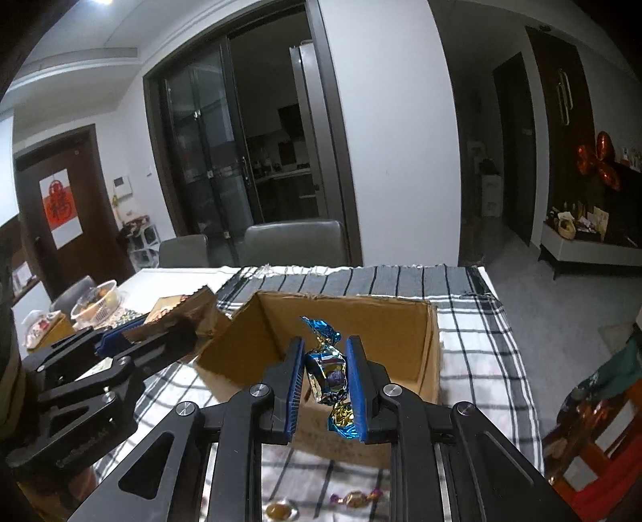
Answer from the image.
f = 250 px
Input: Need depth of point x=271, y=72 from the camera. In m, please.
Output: 2.635 m or so.
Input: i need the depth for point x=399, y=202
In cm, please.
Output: 126.9 cm or so.
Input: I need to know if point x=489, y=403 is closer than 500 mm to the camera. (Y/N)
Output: Y
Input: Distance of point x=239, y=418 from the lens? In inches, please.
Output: It's 2.5 in away.
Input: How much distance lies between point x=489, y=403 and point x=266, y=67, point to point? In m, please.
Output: They're about 4.122 m apart.
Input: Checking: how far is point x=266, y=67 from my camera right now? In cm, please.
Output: I'd say 257.5 cm.
